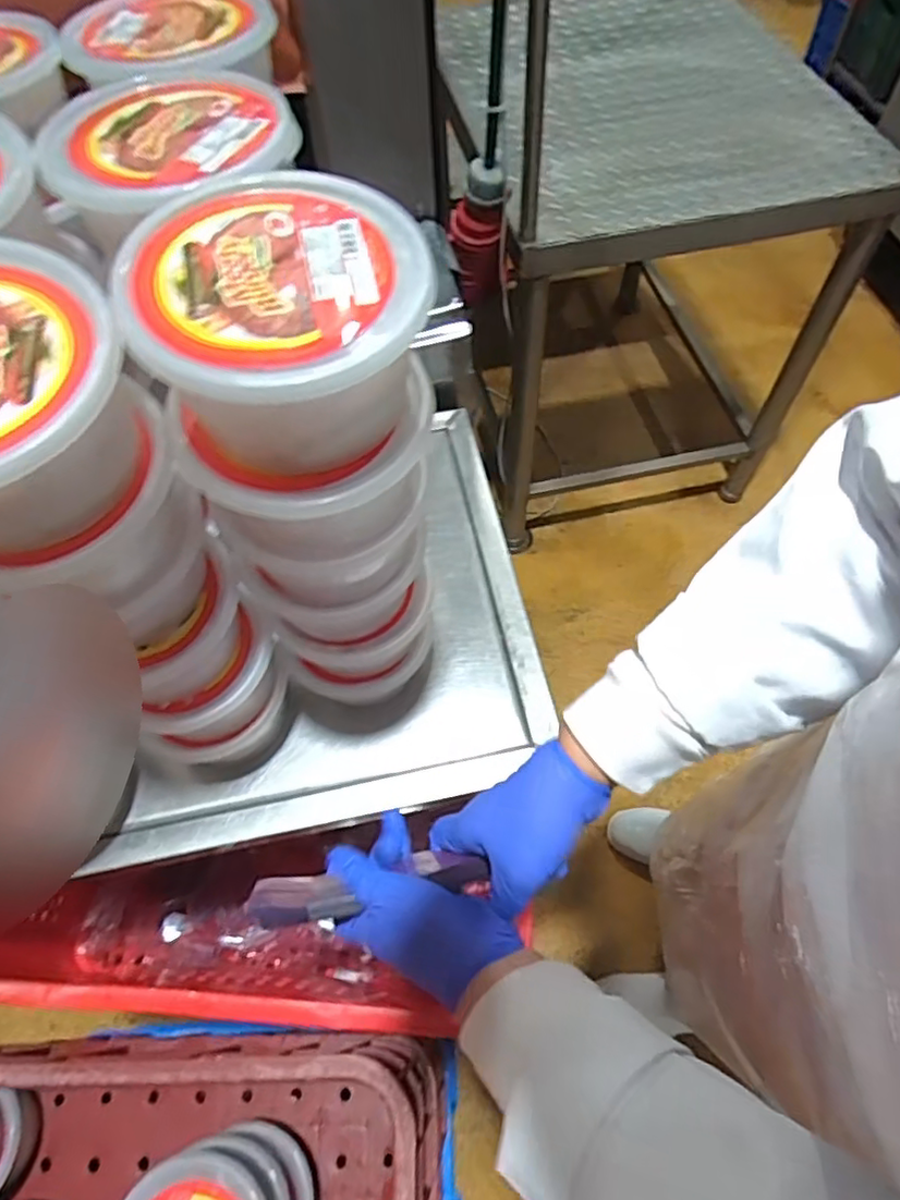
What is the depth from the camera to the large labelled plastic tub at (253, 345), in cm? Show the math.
Opposite edges: (109, 288), (437, 288)
Real size across the view ≈ 13.8 cm
Size in the image = 437 - 109 = 328 px
Focal length ≈ 670 px
Distance from the camera = focal length * real size / size in the image = 670 * 13.8 / 328 = 28.2 cm
